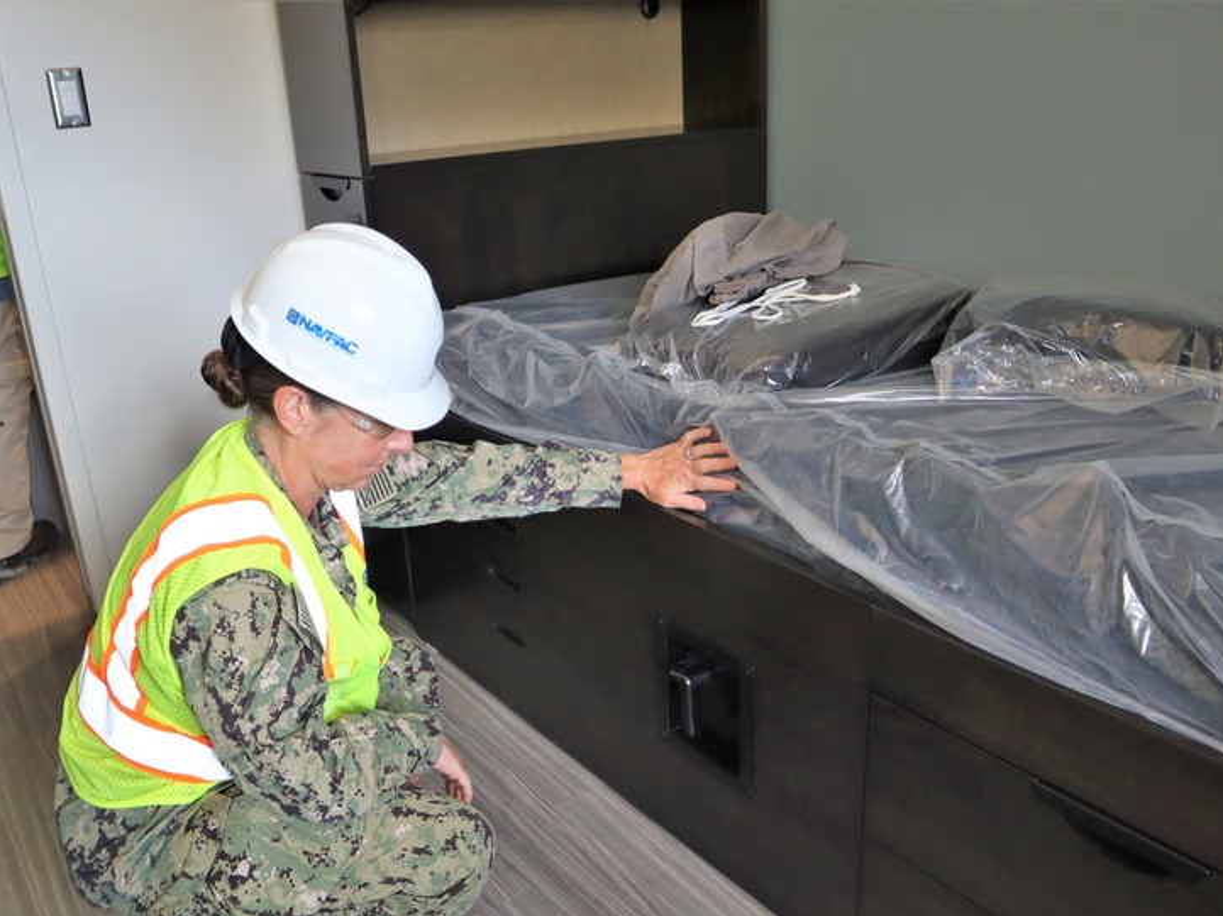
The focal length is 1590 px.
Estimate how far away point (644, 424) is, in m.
2.335
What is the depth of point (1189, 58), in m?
2.369
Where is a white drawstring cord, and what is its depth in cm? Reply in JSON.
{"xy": [769, 303], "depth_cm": 243.2}
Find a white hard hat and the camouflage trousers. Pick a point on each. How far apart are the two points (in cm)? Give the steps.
White hard hat: at (349, 322), depth ≈ 191.1 cm
Camouflage trousers: at (283, 876), depth ≈ 197.7 cm
Offset across the image ≈ 68.6 cm
Depth offset = 197.7 − 191.1 = 6.6 cm
Straight-line distance = √(offset across the image² + depth offset²) = √(68.6² + 6.6²) = 68.9 cm
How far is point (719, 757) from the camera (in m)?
2.317
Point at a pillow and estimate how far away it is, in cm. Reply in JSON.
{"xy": [1118, 353], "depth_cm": 213.5}
